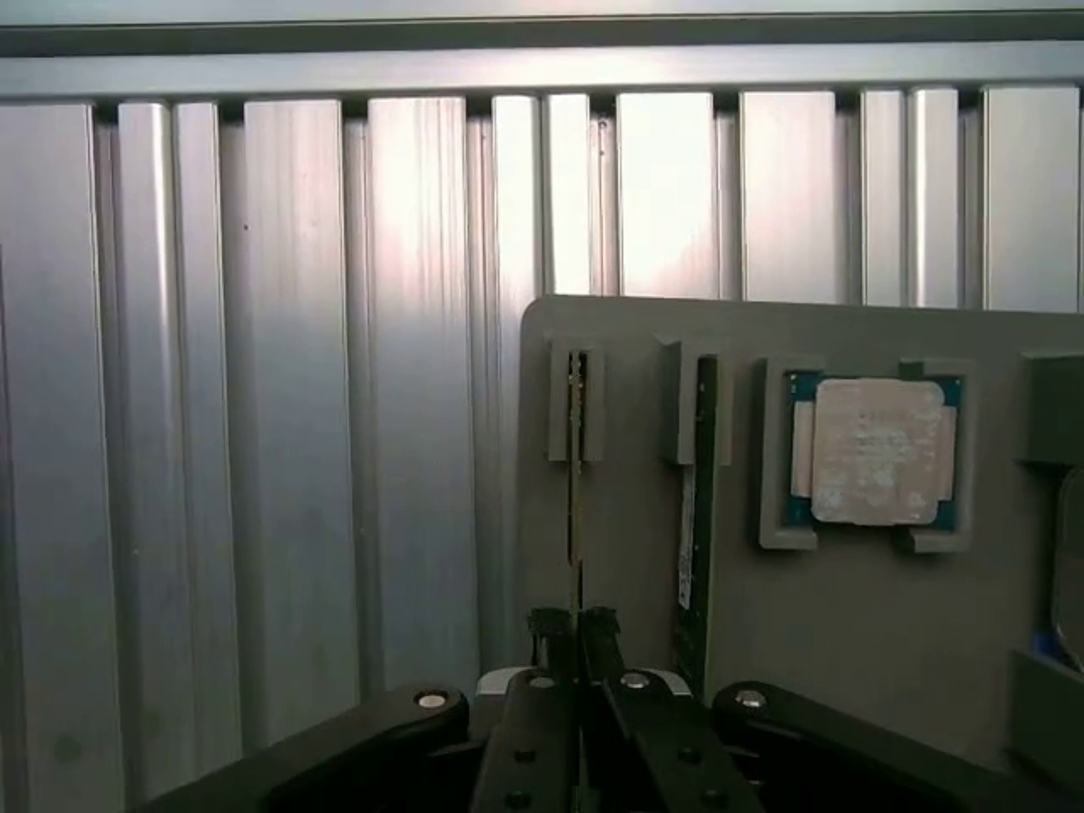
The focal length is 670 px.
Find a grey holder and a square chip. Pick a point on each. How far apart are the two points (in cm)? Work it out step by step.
Grey holder: at (847, 644), depth ≈ 21.0 cm
Square chip: at (876, 449), depth ≈ 19.5 cm
Difference in the image plane ≈ 6.3 cm
Depth difference = 21.0 − 19.5 = 1.5 cm
Total distance = √(difference in the image plane² + depth difference²) = √(6.3² + 1.5²) = 6.5 cm
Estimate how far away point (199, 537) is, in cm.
21.5
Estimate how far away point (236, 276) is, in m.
0.215
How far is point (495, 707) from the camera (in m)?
0.103
